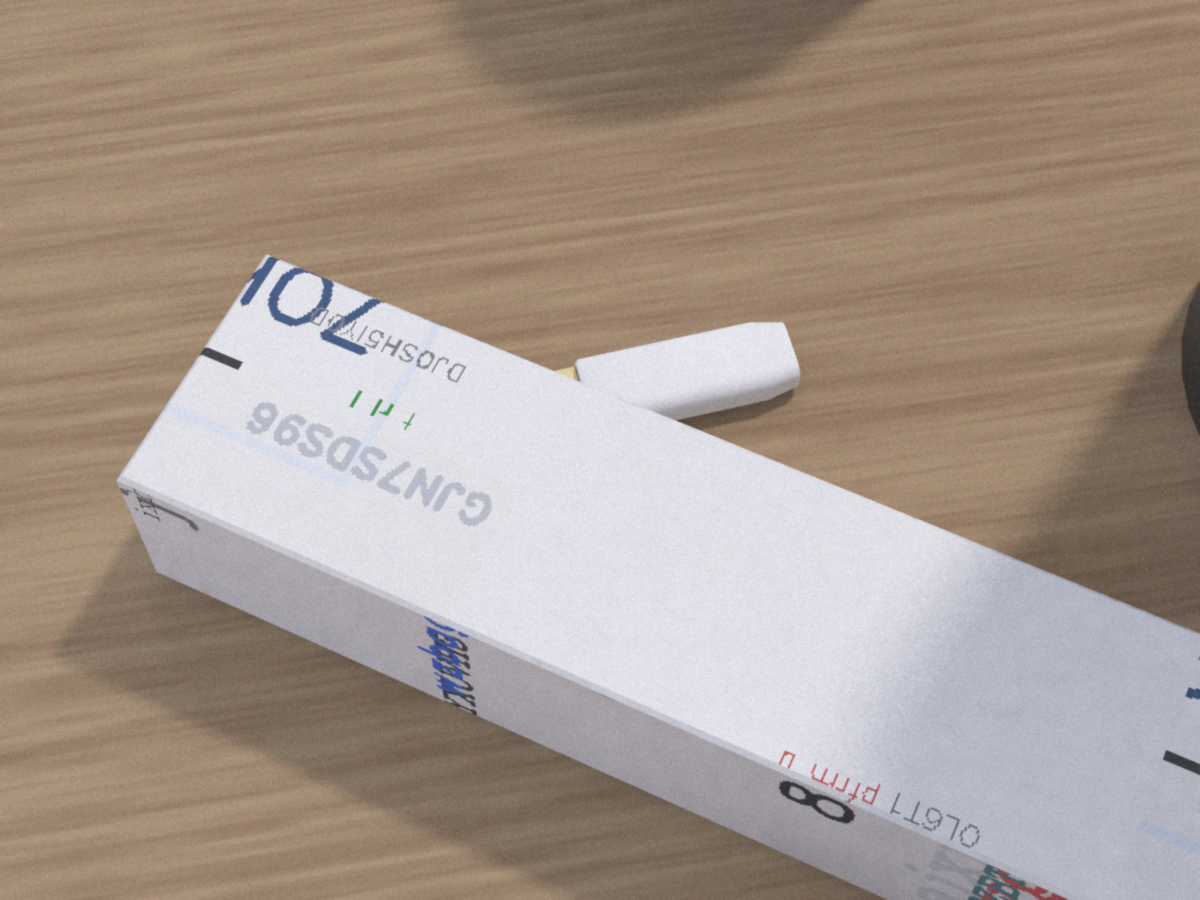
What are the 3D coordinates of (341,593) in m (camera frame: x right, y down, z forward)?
(-0.041, 0.023, 0.325)

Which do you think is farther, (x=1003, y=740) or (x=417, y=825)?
(x=417, y=825)

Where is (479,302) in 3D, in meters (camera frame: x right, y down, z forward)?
(-0.023, -0.028, 0.386)

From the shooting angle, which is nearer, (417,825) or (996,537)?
(417,825)

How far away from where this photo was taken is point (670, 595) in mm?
318

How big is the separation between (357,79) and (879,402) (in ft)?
0.409

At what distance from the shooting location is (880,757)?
0.305 m

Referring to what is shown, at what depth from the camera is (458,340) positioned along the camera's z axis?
0.340 m

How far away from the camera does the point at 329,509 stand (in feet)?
1.067

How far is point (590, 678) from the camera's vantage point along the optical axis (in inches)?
12.25

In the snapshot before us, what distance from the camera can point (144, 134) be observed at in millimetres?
405

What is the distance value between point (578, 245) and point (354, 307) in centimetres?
6.3

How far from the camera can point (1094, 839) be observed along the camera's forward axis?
29.9 cm

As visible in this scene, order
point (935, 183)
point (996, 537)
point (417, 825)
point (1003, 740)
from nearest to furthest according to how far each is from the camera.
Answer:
point (1003, 740), point (417, 825), point (996, 537), point (935, 183)

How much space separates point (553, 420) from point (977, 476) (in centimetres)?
8.4

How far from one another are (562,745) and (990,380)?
10.7cm

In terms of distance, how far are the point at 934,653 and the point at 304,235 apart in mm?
152

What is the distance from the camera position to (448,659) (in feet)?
1.078

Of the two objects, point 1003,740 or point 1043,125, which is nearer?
point 1003,740

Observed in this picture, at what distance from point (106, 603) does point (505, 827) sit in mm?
81

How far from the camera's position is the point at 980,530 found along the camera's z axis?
0.363 m

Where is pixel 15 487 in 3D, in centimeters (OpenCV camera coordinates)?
(-10.4, 0.7, 36.7)

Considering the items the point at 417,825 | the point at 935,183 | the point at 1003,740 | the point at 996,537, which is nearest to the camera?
the point at 1003,740
